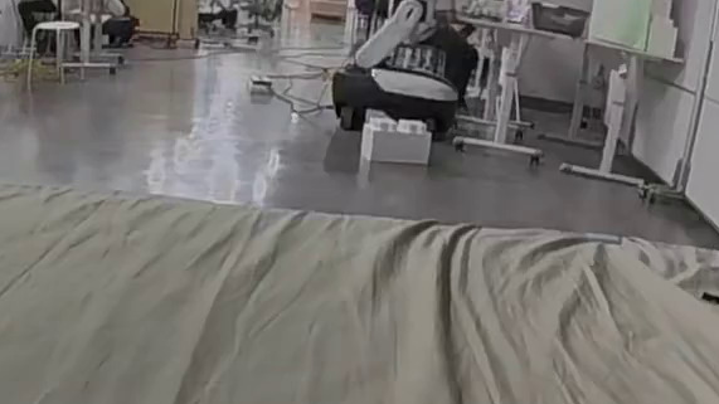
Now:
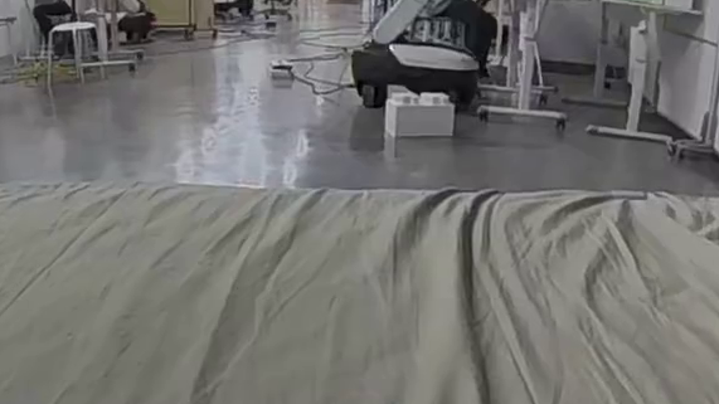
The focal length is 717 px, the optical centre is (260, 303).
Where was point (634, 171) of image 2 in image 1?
[604, 213]
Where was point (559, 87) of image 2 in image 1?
[536, 123]
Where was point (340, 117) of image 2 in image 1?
[316, 137]
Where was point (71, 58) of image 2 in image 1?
[52, 56]
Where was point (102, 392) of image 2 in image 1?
[83, 400]
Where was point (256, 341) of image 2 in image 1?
[236, 360]
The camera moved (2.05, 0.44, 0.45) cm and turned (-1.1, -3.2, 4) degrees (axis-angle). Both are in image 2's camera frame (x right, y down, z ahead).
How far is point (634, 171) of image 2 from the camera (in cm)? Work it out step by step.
In image 1: (604, 213)
Lens distortion: too large to triangulate
Depth ≈ 285.1 cm
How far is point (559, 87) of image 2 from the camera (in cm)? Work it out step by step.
In image 1: (536, 123)
Lens distortion: too large to triangulate
Depth ≈ 449.3 cm
